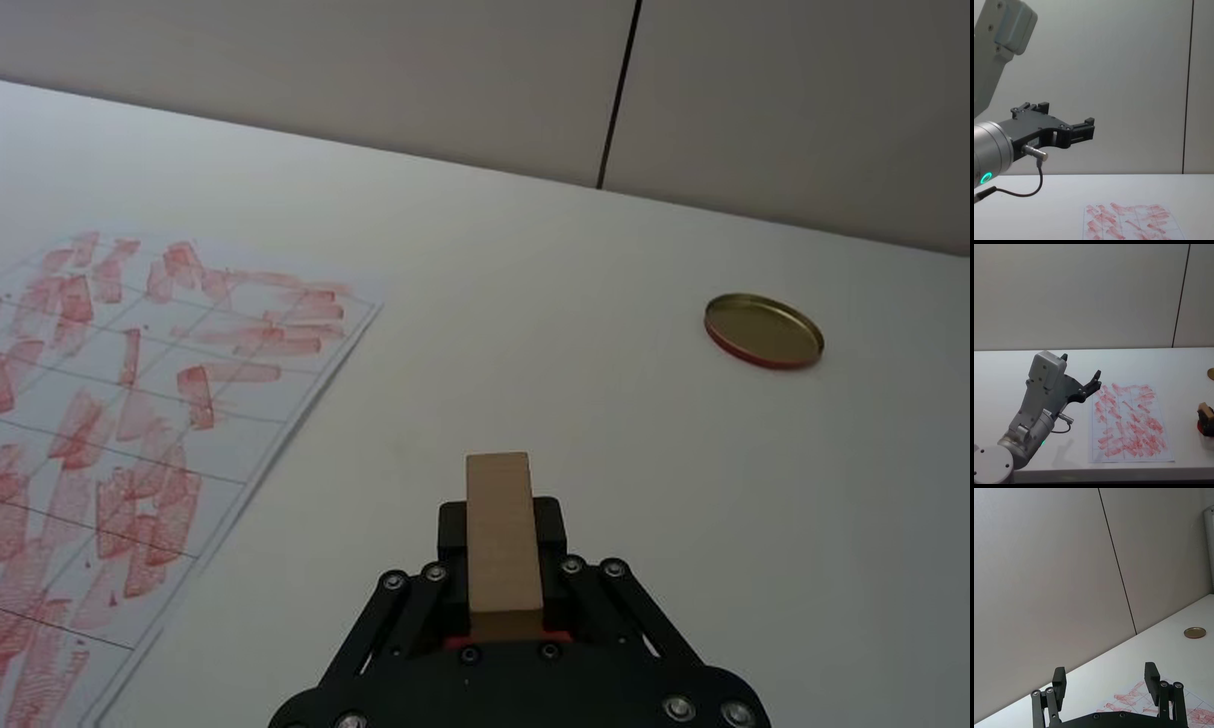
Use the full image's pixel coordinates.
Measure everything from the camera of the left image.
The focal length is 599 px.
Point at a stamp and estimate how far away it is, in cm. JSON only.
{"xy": [502, 528], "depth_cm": 15.4}
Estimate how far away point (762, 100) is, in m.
0.408
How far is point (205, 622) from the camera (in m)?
0.189
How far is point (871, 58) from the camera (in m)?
0.378
